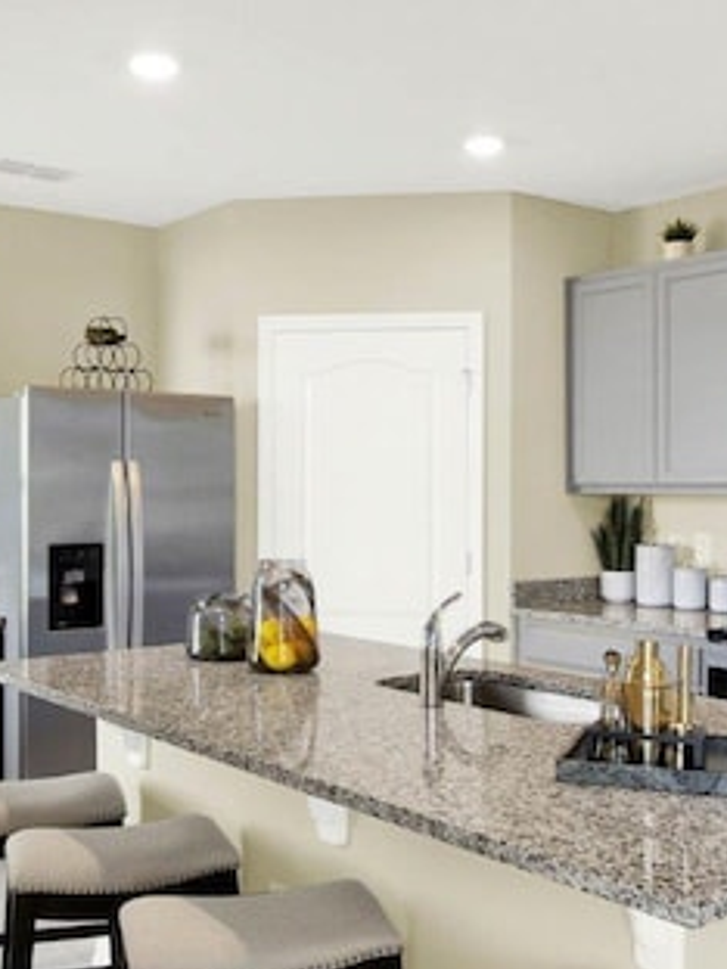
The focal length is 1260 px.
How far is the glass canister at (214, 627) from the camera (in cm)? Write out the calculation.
Opposite edges: (219, 593), (219, 662)
Physical span: about 17.0 cm
Span in the image = 662 - 593 = 69 px
Distance = focal length * physical span / span in the image = 1260 * 17.0 / 69 = 310.4 cm
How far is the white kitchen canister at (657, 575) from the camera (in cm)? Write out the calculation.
Opposite edges: (656, 543), (652, 608)
Physical span: about 25.6 cm
Span in the image = sqrt((656 - 652)^2 + (608 - 543)^2) = 65 px
Distance = focal length * physical span / span in the image = 1260 * 25.6 / 65 = 496.2 cm
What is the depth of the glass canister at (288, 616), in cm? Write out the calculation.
Opposite edges: (288, 559), (283, 674)
Physical span: about 26.7 cm
Span in the image = sqrt((288 - 283)^2 + (674 - 559)^2) = 115 px
Distance = focal length * physical span / span in the image = 1260 * 26.7 / 115 = 292.5 cm
